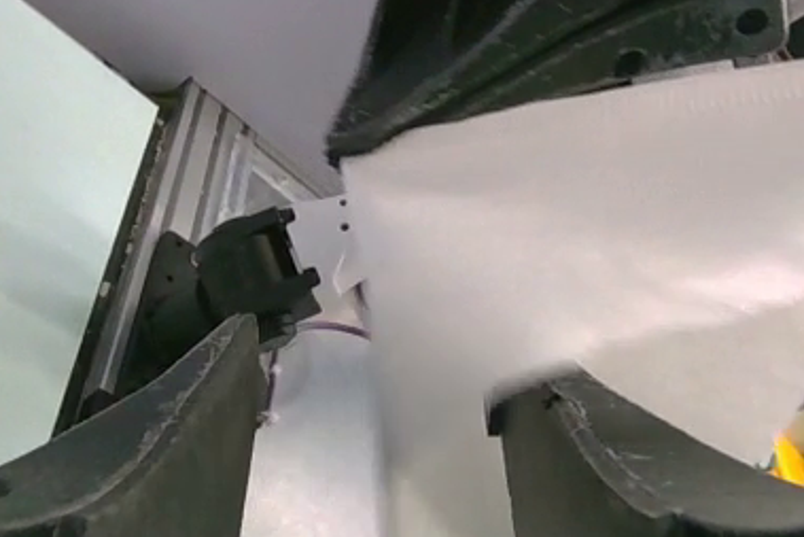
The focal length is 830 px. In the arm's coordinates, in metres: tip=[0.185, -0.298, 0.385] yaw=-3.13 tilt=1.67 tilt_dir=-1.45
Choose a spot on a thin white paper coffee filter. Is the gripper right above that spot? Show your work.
Thin white paper coffee filter: pixel (679, 236)
Going straight down, the gripper lands: below the picture
Gap right in the picture ~ 0.027 m
Gap up in the picture ~ 0.009 m
Picture right, in the arm's axes = (cos(yaw), sin(yaw)) = (cos(-3.13), sin(-3.13)) = (-1.000, -0.012)
Picture up, in the arm's axes = (-sin(yaw), cos(yaw)) = (0.012, -1.000)
Move = gap right * picture right + gap up * picture up = 0.027 * (-1.000, -0.012) + 0.009 * (0.012, -1.000) = (-0.027, -0.009) m
Target = tip + move = (0.185, -0.298) + (-0.027, -0.009) = (0.158, -0.307) m
Length of the move = sqrt((-0.027)**2 + (-0.009)**2) = 0.028 m
Lined up (within 0.02 m)? 0.028 >= 0.02, so no
